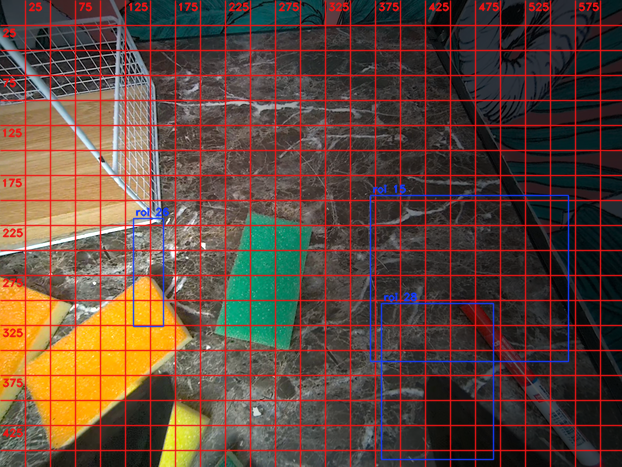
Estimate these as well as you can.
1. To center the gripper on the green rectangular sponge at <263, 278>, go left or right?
left
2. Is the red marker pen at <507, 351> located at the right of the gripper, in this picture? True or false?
true
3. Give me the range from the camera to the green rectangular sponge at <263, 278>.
251 millimetres
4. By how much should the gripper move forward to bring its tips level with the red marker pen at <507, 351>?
107 millimetres
